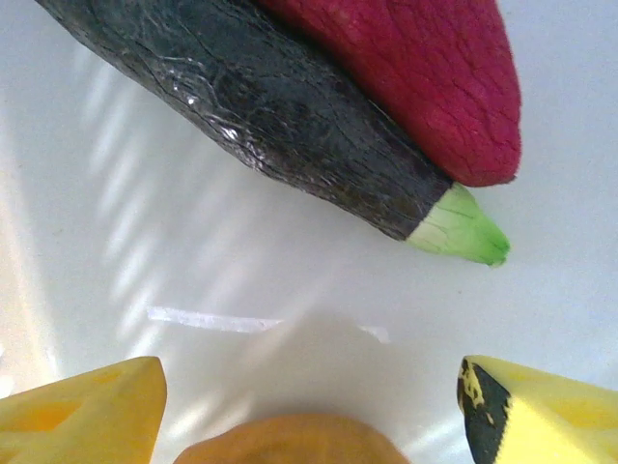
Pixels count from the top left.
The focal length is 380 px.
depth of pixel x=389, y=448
14.0 cm
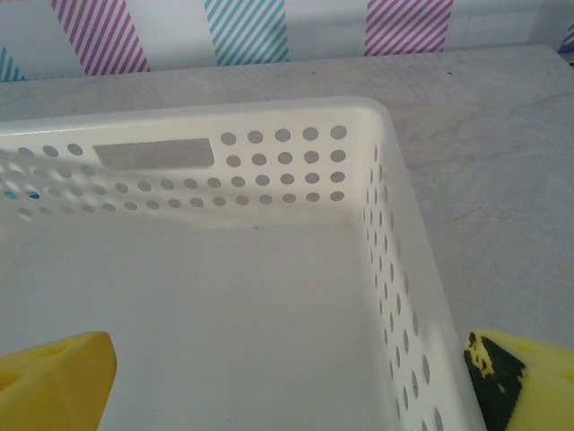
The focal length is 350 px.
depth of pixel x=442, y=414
9.5 cm
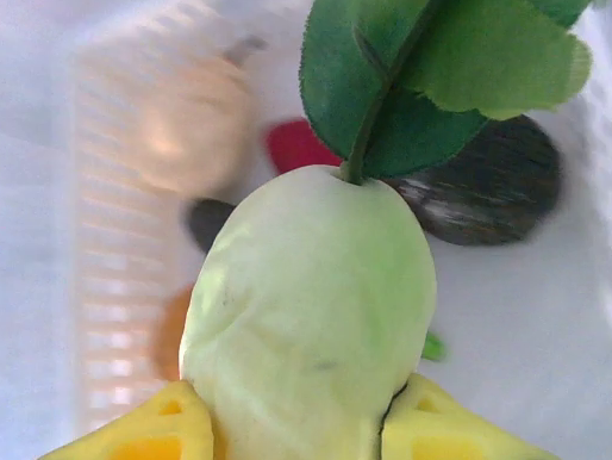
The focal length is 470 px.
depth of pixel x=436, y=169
20.7 cm
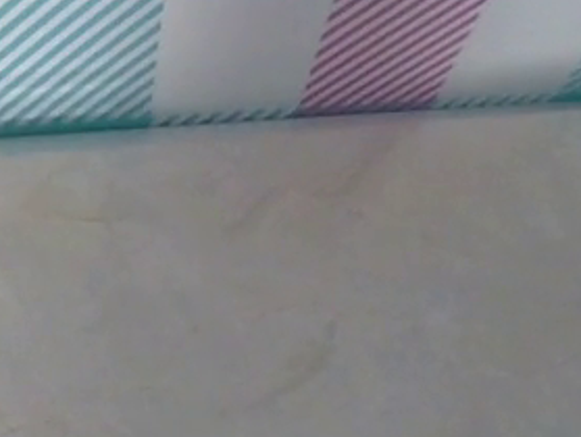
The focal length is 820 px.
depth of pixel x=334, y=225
42.6 cm
